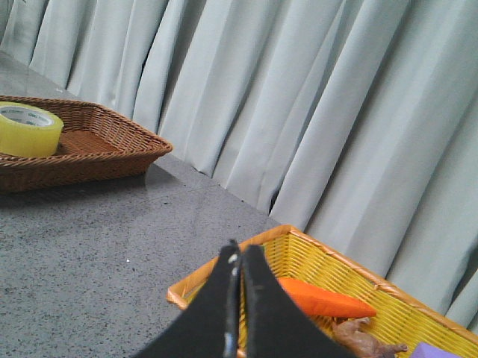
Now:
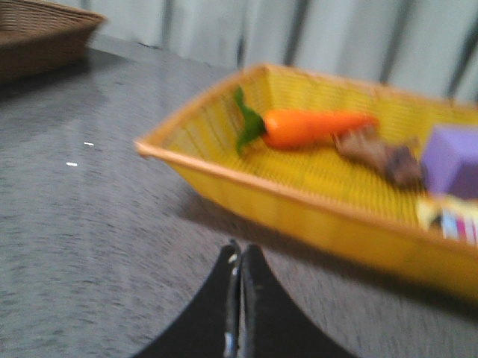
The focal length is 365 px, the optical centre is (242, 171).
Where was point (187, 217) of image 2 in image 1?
out of view
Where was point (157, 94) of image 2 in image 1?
[193, 222]
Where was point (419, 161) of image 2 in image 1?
out of view
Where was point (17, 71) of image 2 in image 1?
[91, 176]
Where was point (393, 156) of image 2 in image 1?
[379, 353]
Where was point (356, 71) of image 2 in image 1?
[369, 249]
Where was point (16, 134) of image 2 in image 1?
[73, 235]
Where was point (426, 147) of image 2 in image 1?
[409, 356]
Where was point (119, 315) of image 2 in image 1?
out of view
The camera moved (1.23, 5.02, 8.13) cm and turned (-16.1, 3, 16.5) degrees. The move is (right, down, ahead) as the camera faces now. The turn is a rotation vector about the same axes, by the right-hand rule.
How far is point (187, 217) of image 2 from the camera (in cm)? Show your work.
Match in image 1: out of view, so can't triangulate
Depth ≈ 30.5 cm
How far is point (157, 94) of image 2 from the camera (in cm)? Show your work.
Match in image 1: (193, 222)
Lens distortion: small
Without the rotation = (193, 222) rotated by (16.1, -3, -16.5) degrees = (176, 135)
Shift in y = 135 − 94 = 41 px
Pixels from centre = 135 − 171 = -36 px
Depth = (focal length × move down − pixels from centre × move ahead) / shift = (365 × 5.02 − (-36) × 8.13) / 41 = (1832.3 − (-292.68)) / 41 = 2124.98 / 41 = 51.8 cm
